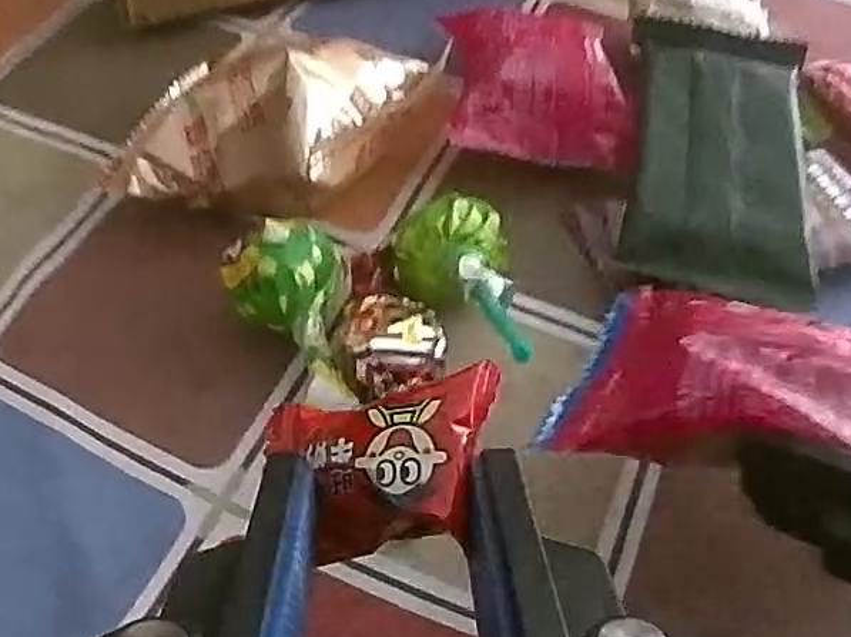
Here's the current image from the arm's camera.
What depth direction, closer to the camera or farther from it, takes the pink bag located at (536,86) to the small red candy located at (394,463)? closer
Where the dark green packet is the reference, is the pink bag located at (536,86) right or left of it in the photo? left
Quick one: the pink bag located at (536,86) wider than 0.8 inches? yes
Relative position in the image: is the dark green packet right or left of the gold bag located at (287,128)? right
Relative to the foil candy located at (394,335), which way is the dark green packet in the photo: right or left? right
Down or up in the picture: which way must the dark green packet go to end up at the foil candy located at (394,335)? down
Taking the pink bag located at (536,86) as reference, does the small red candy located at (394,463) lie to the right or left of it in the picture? left
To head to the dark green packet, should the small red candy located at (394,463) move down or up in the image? up
